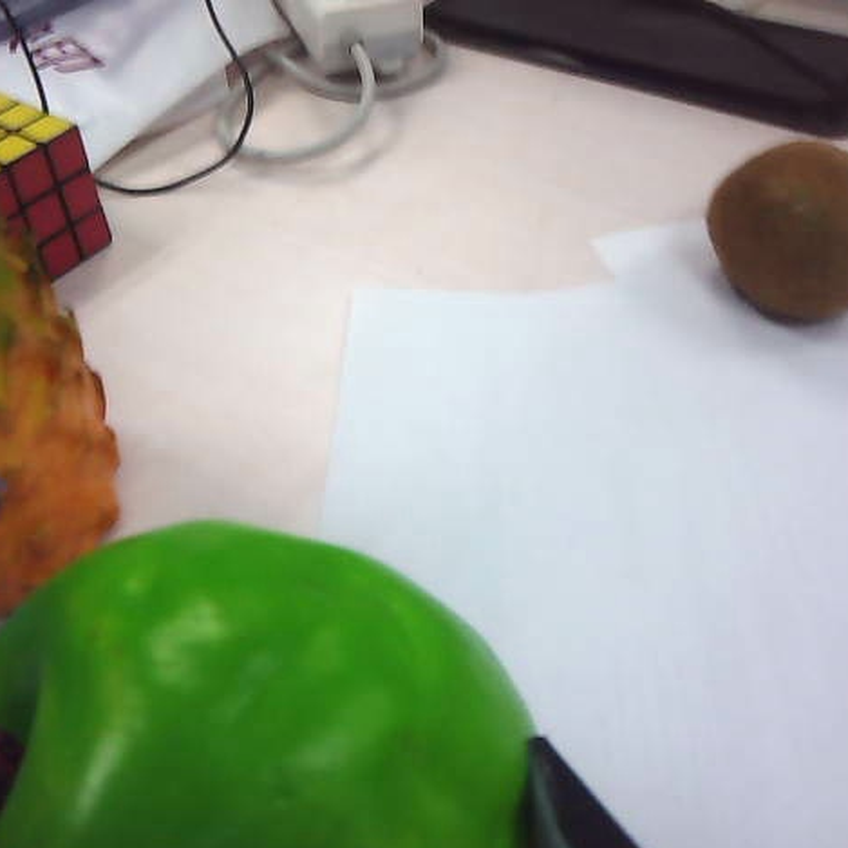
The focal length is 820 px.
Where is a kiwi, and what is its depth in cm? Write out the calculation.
Pixel: (792, 212)
Endpoints: (791, 143), (791, 320)
Span in the image = 320 - 143 = 177 px
True span ~ 6.5 cm
Depth = focal length * true span / span in the image = 820 * 6.5 / 177 = 30.1 cm
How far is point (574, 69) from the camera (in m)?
0.464
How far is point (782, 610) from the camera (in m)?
0.233
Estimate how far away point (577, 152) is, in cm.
40.6
